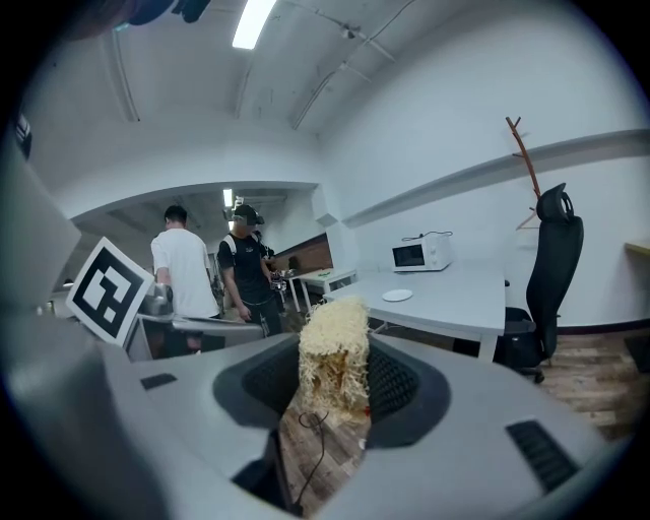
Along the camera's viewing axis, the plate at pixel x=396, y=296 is 0.722 m out.
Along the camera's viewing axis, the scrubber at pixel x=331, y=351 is 0.090 m out.
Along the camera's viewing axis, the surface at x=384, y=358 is 0.076 m out.
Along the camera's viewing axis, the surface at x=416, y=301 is 0.615 m out.
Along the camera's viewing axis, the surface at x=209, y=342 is 0.105 m out.
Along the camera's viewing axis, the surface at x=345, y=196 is 2.045 m out.
